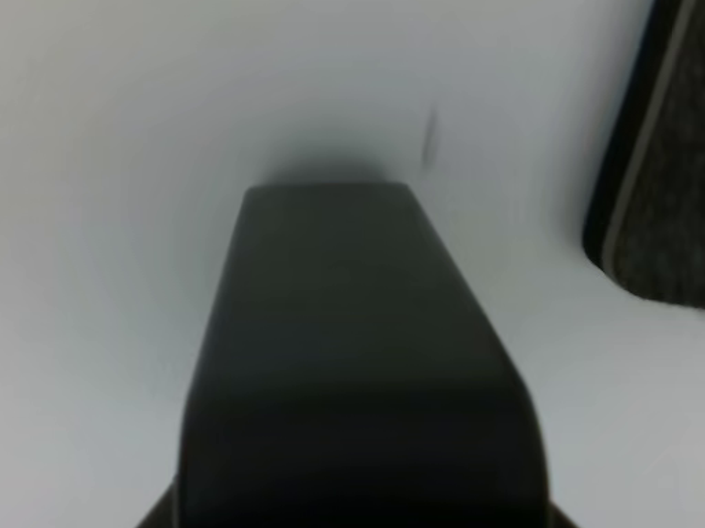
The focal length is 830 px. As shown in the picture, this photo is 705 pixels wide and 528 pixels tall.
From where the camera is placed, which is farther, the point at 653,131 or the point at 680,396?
the point at 680,396

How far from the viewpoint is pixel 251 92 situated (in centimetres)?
17.2

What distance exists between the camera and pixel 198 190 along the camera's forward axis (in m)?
0.18

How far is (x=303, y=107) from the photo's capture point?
0.17 m

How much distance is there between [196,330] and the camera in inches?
7.50

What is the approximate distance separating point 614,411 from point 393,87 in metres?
0.10

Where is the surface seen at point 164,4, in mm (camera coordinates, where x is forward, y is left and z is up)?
(165, 37, 51)

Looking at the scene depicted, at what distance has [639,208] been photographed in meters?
0.17

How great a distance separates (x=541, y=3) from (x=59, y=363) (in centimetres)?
13.0

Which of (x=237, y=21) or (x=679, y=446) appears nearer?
(x=237, y=21)

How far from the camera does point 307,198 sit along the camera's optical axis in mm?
162

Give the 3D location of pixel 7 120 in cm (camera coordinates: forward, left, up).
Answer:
(17.0, 7.0, 2.9)

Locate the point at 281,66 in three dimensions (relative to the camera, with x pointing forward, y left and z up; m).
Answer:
(0.171, 0.014, 0.040)

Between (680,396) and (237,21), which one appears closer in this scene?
(237,21)

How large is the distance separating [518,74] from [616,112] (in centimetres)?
2.1

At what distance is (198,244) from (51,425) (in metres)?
0.06

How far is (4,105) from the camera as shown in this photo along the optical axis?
0.17m

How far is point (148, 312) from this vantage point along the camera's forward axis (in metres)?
0.19

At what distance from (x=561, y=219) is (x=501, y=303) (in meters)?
0.02

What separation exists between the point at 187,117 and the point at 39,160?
0.03m

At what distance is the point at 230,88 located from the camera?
17.2cm
